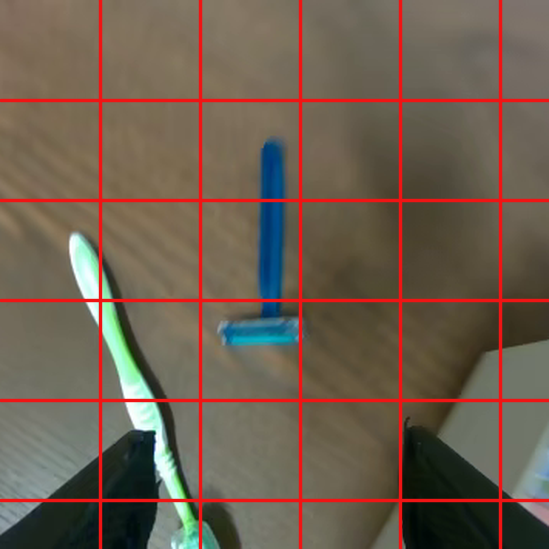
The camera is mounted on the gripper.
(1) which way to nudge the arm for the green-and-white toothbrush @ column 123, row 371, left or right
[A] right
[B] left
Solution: [B]
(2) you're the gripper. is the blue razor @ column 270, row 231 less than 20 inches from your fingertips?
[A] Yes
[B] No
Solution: [A]
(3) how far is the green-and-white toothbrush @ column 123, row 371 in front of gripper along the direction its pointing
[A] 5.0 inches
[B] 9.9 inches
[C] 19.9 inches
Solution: [A]
